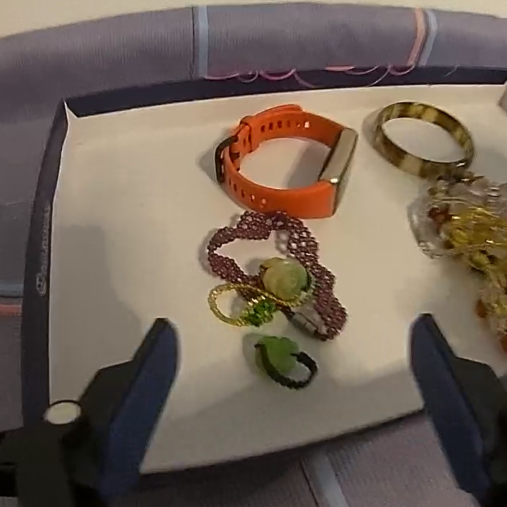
Width-wise, the orange smartwatch @ (318, 200) comes in at 6 cm.
The distance separating the orange smartwatch @ (318, 200) and the tray @ (130, 200) is roughly 9 cm.
